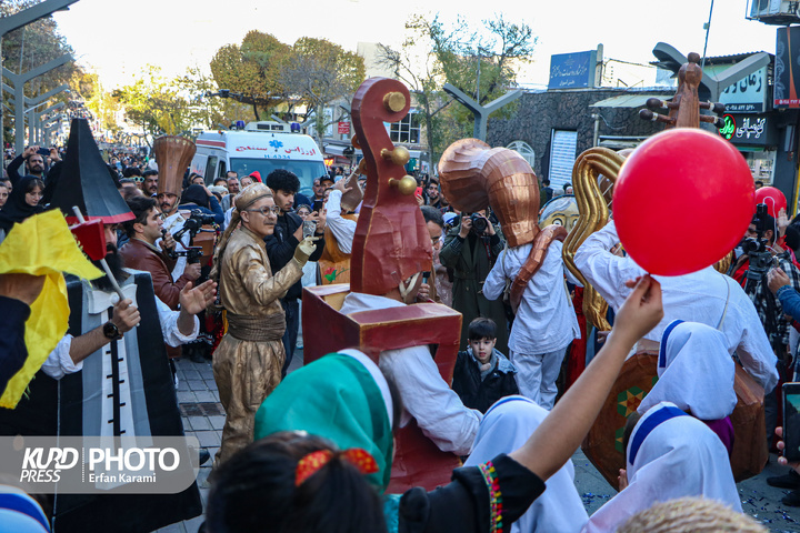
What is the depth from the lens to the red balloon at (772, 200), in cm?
620.7
